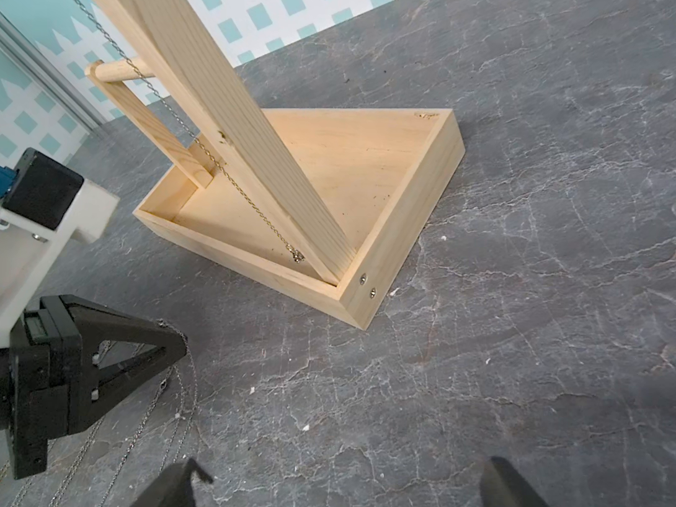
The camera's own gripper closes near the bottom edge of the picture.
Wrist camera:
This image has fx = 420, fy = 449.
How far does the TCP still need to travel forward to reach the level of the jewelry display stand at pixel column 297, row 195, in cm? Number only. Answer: 13.6
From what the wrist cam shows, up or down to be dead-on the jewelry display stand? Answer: up
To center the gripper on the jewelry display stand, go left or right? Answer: left
